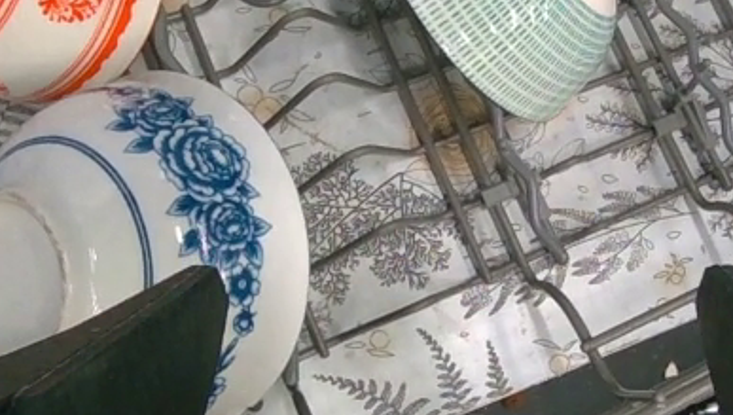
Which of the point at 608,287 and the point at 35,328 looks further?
the point at 608,287

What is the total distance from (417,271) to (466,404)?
5.5 centimetres

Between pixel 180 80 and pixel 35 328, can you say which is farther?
pixel 180 80

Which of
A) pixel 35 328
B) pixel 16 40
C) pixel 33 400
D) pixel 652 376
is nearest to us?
pixel 33 400

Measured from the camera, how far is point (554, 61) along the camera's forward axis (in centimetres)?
26.8

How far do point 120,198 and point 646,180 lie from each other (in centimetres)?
21.9

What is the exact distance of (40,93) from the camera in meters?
0.28

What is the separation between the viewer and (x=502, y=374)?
1.060 ft

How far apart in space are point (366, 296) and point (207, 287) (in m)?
0.18

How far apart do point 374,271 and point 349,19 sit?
10.8cm

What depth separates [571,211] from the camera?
0.34m

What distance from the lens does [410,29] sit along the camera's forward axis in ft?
1.14

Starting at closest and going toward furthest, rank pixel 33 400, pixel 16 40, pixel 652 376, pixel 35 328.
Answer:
pixel 33 400 < pixel 35 328 < pixel 16 40 < pixel 652 376

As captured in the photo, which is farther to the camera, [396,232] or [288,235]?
[396,232]

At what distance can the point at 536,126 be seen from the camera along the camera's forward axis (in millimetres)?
343

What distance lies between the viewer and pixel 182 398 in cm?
13.3

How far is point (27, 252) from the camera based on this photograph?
0.23m

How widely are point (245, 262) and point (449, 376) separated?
120mm

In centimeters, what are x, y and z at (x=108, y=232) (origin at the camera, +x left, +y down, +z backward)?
(6.7, 0.6, -22.7)

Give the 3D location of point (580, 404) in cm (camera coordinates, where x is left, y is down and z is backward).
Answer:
(-8.7, 8.0, -32.5)

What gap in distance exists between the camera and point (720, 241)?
1.113 ft

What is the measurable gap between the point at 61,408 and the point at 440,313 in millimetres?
240

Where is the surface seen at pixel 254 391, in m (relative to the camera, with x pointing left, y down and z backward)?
(0.033, 0.056, -0.257)
